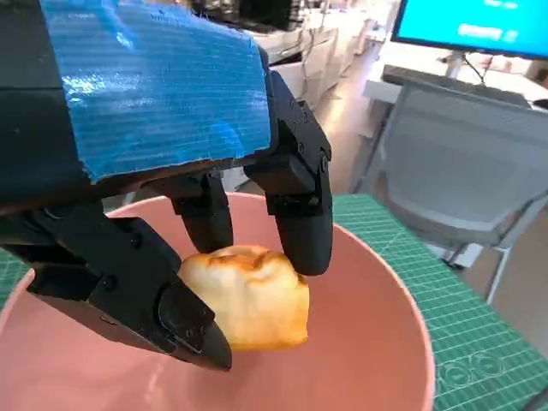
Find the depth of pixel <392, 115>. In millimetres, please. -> ~949 millimetres
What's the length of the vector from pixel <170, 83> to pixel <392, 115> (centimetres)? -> ~98.5 centimetres
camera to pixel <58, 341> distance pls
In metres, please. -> ~0.162 metres
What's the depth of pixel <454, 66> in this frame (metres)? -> ~1.076 metres
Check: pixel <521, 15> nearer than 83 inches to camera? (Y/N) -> Y
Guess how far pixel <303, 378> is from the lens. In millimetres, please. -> ~226 millimetres
